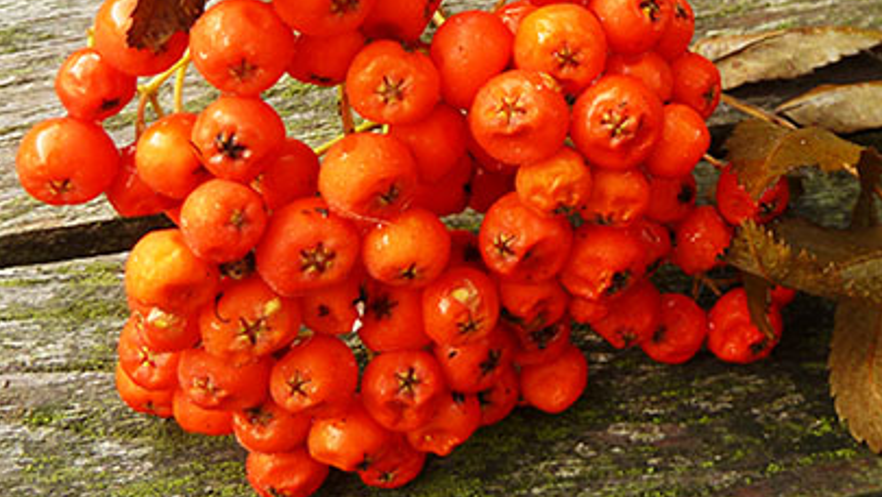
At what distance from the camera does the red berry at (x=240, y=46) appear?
That's 7.7 in.
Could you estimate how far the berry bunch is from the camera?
The camera is 8.0 in from the berry bunch.
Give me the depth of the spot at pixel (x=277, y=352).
Roughly 8.2 in from the viewpoint.
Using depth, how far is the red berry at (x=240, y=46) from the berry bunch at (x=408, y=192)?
I get 1.0 in.
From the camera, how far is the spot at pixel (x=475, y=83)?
It's 8.1 in away.
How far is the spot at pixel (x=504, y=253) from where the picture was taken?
Maybe 8.1 in.
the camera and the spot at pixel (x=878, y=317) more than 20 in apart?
No
